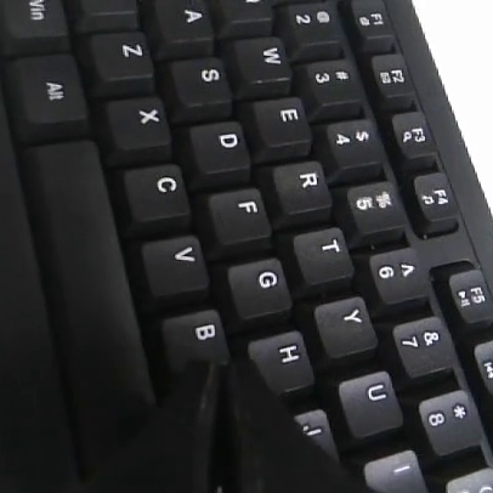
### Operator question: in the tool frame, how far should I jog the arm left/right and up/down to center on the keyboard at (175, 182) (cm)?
1.1 cm left and 4.1 cm up

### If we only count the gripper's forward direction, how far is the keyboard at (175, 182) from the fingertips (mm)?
47 mm

